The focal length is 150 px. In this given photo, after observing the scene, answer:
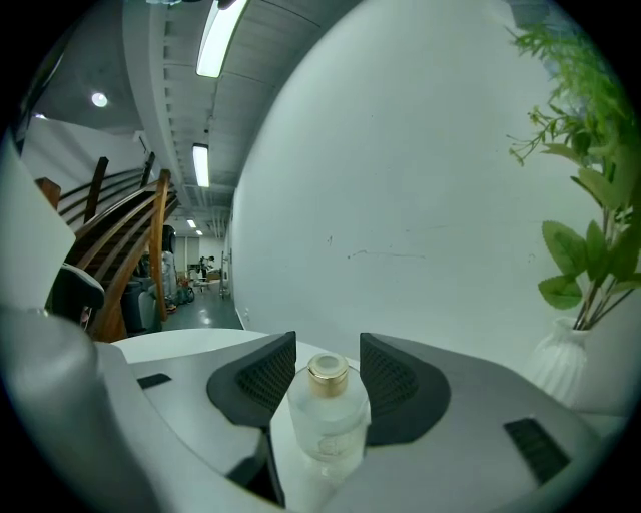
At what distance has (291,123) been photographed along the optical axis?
0.563 meters

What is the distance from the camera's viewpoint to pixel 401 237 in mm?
202

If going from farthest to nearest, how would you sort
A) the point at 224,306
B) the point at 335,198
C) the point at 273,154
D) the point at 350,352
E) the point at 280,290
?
the point at 224,306 → the point at 273,154 → the point at 280,290 → the point at 335,198 → the point at 350,352

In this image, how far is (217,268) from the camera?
3.908 m

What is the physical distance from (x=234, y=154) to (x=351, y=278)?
10.435 ft

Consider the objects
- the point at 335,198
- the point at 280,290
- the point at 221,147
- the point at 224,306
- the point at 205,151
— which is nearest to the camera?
the point at 335,198

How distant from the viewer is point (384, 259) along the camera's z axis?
22.4cm

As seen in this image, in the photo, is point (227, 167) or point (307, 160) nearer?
point (307, 160)

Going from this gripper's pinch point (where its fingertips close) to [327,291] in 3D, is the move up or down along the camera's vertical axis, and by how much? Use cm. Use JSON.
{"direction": "down", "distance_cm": 2.8}

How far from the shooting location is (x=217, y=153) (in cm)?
210.6

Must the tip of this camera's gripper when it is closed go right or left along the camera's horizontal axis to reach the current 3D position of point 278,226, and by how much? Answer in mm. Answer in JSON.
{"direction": "left", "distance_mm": 173}

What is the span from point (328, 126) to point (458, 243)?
424 millimetres

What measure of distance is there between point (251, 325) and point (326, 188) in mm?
1418

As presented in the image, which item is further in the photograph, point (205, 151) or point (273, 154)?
point (205, 151)

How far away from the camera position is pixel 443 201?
15.2 centimetres

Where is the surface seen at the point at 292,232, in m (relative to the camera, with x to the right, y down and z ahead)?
(-0.097, -0.077, 0.499)

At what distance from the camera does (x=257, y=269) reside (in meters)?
0.948

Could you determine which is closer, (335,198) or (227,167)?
(335,198)

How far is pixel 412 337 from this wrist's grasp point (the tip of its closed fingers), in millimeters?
164

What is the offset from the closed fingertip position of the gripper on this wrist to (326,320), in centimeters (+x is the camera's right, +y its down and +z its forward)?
(1.7, 10.0, 23.6)

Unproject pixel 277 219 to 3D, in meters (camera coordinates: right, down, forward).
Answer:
(-0.190, -0.155, 0.628)

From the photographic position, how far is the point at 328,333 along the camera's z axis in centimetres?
33.3

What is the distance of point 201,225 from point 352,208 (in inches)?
197.04

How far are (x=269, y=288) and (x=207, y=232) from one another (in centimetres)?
449.3

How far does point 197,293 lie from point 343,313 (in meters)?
5.236

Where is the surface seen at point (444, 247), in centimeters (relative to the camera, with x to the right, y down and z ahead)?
(14.9, -0.9, 15.4)

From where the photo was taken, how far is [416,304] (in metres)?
0.180
